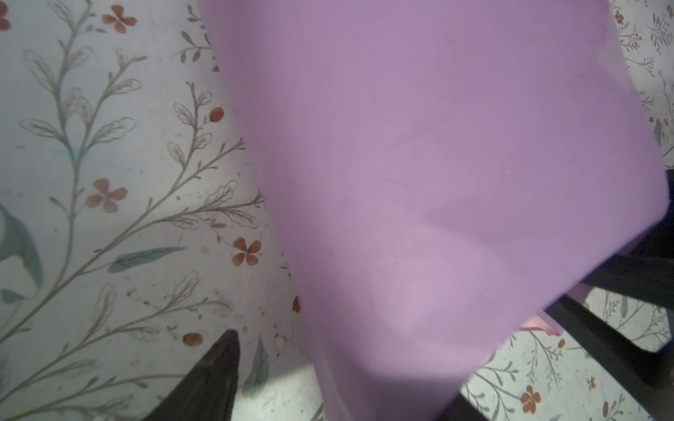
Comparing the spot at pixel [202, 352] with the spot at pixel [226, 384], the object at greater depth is the spot at pixel [202, 352].
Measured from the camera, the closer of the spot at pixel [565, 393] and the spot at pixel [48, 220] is the spot at pixel [48, 220].
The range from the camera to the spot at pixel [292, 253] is 11.7 cm.
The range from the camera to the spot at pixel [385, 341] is 9.5 cm.
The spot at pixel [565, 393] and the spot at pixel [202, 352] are 25.3 cm apart.
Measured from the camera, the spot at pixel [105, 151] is 10.3 cm away.
